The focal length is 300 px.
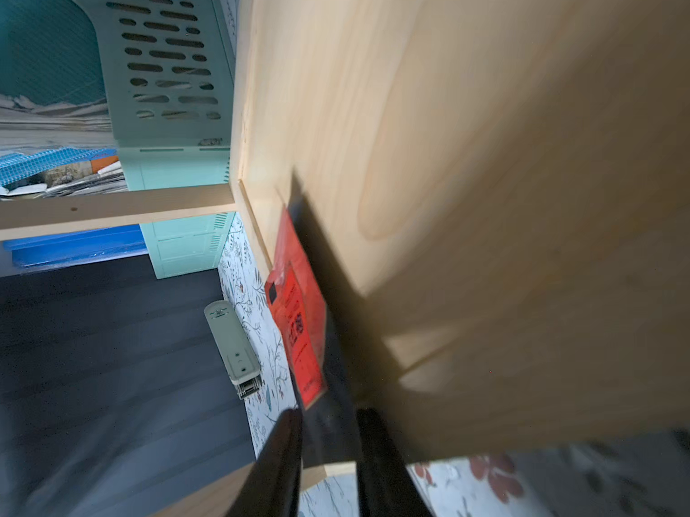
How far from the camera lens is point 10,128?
16.5cm

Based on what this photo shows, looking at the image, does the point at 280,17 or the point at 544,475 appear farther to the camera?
the point at 280,17

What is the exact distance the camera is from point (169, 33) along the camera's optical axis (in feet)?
0.697

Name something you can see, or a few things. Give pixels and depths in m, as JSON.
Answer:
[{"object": "stapler", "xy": [235, 350], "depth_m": 0.356}]

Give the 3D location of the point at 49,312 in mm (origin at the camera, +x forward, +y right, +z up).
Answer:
(419, -426, -73)

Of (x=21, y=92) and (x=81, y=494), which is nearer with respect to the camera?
(x=21, y=92)

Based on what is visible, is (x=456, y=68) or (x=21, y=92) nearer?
(x=456, y=68)

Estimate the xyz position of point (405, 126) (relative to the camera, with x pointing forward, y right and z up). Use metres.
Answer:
(0.064, 0.012, 0.026)

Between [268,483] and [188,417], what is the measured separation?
0.501m

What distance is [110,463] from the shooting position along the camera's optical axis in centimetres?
42.0

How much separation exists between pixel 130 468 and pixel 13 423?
6.19 inches

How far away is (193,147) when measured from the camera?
198mm

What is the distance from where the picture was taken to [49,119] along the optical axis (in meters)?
0.171

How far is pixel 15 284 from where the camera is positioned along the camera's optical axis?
0.406 meters

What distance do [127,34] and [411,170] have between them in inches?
9.75

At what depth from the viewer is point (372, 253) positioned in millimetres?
82

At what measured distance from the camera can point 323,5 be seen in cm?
8.3

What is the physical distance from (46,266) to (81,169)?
0.174m
